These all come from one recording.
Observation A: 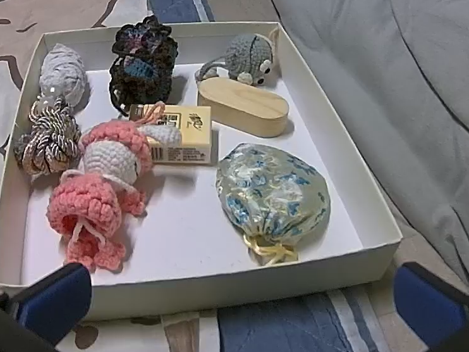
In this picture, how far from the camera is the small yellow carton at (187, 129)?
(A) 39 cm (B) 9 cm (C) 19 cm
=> (A)
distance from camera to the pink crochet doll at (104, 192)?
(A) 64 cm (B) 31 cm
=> (B)
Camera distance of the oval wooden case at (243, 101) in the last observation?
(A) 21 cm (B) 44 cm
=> (B)
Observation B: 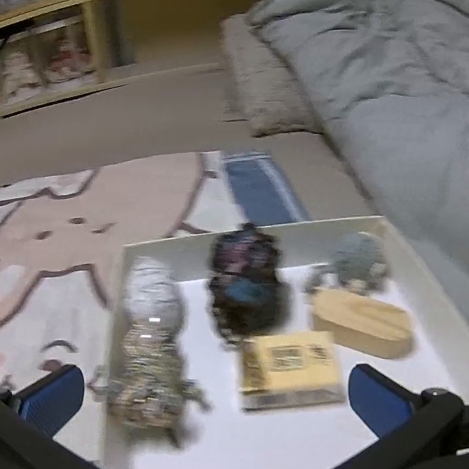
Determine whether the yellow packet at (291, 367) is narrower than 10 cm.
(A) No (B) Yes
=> (B)
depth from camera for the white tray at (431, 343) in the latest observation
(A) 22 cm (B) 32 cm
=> (B)
